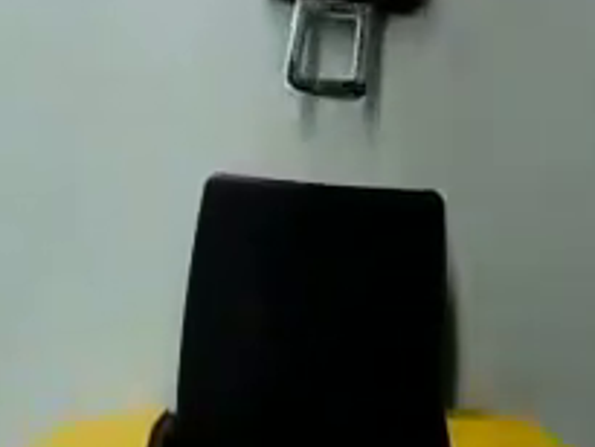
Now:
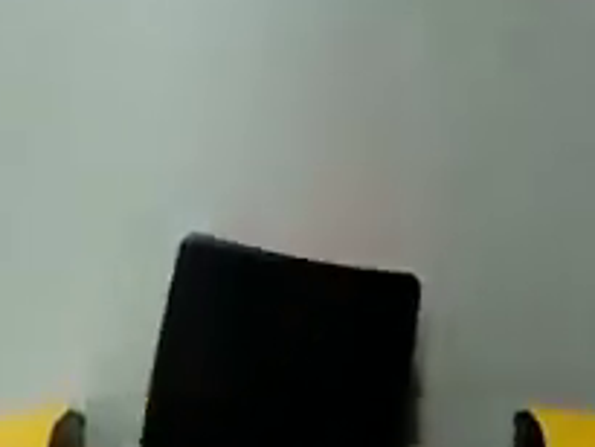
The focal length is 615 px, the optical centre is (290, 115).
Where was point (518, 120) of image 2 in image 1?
[544, 88]
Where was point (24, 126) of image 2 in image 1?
[75, 114]
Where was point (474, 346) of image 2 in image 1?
[523, 296]
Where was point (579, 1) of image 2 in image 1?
out of view
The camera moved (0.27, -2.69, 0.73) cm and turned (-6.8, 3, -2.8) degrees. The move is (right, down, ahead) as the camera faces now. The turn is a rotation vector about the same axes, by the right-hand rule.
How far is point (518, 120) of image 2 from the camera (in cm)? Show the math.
Match in image 1: (544, 88)
Lens distortion: too large to triangulate
Estimated depth ≈ 17.0 cm
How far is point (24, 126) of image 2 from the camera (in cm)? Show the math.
Match in image 1: (75, 114)
Lens distortion: too large to triangulate
Estimated depth ≈ 16.2 cm
